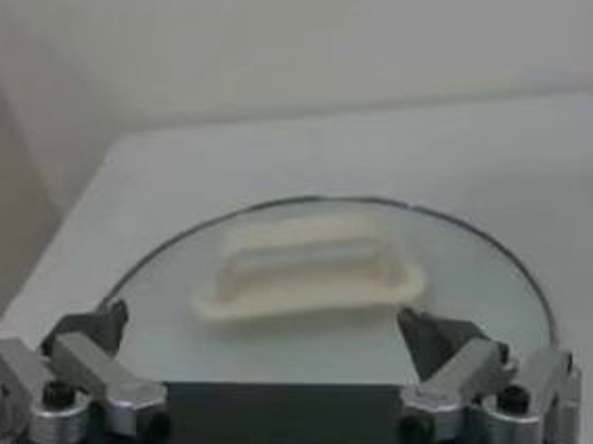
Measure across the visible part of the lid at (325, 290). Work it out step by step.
Real span: about 28.7 cm
Edge pixels: (114, 290), (539, 290)
Apparent span = 539 - 114 = 425 px
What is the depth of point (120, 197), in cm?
62.1
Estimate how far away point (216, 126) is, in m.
0.72
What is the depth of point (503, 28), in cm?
65.3
